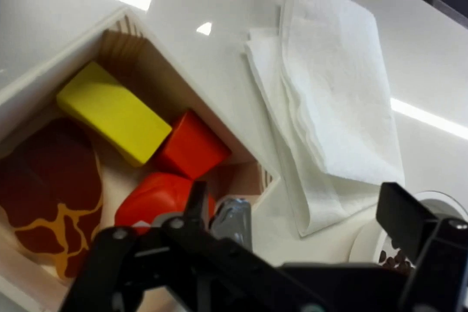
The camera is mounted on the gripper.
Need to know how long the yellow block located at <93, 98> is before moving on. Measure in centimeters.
I'd put the yellow block located at <93, 98> at 6.0 centimeters.

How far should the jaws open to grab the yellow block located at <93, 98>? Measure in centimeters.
Probably around 3.0 centimeters.

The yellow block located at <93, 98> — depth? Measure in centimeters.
18.1 centimeters or so.

